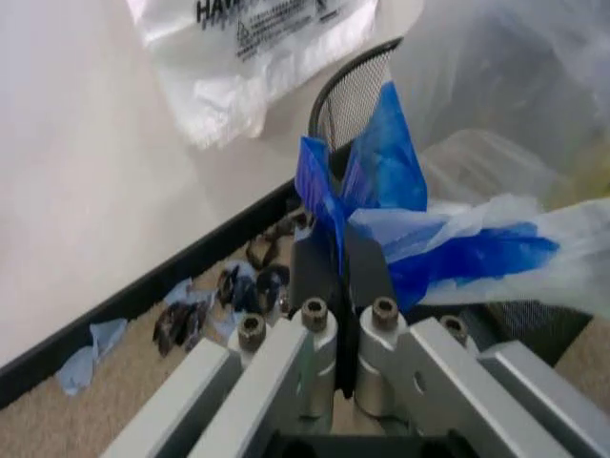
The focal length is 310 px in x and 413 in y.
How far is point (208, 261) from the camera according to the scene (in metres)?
0.545

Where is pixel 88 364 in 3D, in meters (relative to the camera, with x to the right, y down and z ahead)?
(-0.336, 0.155, 0.473)

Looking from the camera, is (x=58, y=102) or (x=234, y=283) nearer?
(x=58, y=102)

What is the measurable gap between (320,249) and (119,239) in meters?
0.448

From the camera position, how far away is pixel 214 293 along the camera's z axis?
515 millimetres

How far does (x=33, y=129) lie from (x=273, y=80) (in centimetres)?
28.6

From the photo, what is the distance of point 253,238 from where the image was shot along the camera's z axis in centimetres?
57.6

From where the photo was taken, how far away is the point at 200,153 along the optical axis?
0.473m

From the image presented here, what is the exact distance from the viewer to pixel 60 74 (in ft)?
1.144

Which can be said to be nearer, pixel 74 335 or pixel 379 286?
pixel 379 286

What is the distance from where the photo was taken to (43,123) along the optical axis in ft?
1.174

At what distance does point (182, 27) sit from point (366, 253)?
322mm

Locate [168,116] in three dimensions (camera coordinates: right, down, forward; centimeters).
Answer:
(-19.0, -12.0, 42.6)

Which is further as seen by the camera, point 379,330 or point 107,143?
point 107,143

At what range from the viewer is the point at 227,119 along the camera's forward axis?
0.382 metres

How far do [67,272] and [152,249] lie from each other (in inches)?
4.49

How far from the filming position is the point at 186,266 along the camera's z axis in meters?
0.527

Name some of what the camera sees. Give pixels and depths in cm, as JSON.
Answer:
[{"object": "trash bin", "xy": [355, 95], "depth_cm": 30.5}]
